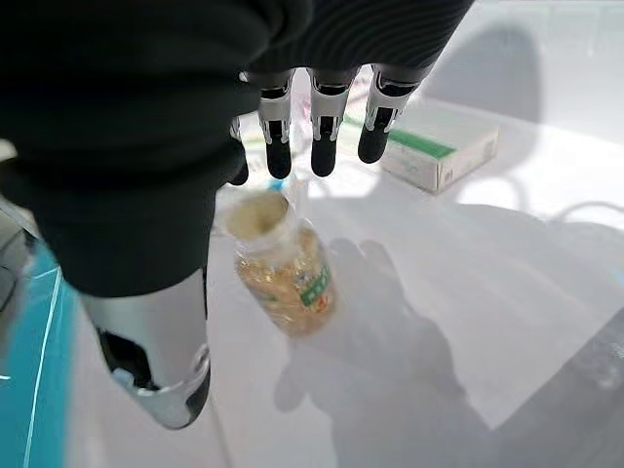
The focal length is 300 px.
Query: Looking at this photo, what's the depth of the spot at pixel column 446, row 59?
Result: about 35.5cm
